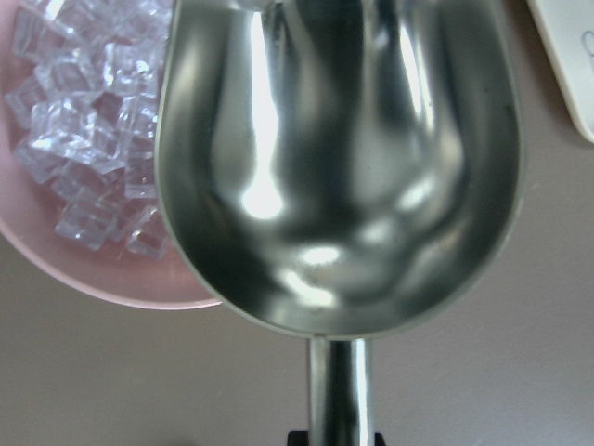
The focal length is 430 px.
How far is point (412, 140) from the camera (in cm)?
12.8
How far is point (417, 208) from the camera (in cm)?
12.7
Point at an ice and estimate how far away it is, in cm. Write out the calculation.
Location: (30, 93)
Opposite edges: (14, 113), (44, 91)
Size in pixels = sqrt((44 - 14)**2 + (113 - 91)**2) = 37 px
Actual size ~ 1.9 cm
Distance = focal length * actual size / size in pixels = 430 * 1.9 / 37 = 22.1 cm
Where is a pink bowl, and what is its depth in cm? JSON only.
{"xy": [112, 274], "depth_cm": 21.5}
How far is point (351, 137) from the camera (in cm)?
12.8
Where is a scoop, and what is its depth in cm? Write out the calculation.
Location: (339, 146)
Opposite edges: (168, 222), (510, 222)
Size in pixels = 510 - 168 = 342 px
Actual size ~ 9.8 cm
Distance = focal length * actual size / size in pixels = 430 * 9.8 / 342 = 12.3 cm
